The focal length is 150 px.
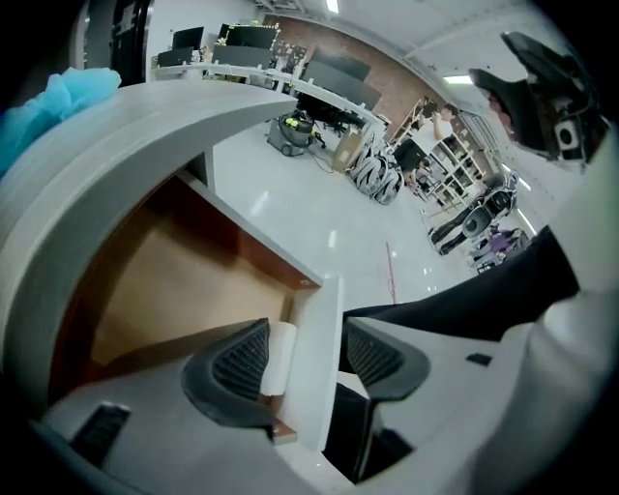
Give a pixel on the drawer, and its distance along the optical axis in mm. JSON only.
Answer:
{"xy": [184, 280], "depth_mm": 128}

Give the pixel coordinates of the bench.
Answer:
(127, 146)

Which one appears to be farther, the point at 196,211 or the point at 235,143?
the point at 235,143

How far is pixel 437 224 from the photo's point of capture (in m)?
2.602

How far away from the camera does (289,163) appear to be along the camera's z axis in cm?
140.0

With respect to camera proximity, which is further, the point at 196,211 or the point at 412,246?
the point at 412,246

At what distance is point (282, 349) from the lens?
15.4 cm

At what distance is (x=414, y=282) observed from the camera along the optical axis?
4.066 ft

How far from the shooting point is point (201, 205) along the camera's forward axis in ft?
0.386

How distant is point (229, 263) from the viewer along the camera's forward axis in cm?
16.7

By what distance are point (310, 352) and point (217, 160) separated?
1524 mm

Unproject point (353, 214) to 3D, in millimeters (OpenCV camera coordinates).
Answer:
(420, -315, 1366)

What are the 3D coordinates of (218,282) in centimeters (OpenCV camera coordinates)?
(-10.8, 4.3, 15.4)

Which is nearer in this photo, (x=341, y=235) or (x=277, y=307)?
(x=277, y=307)

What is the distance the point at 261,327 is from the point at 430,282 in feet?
6.418

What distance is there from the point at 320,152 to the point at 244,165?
3.881 feet

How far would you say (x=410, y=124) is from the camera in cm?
315.8

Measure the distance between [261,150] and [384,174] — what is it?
1.393 metres

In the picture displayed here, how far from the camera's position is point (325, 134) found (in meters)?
2.441
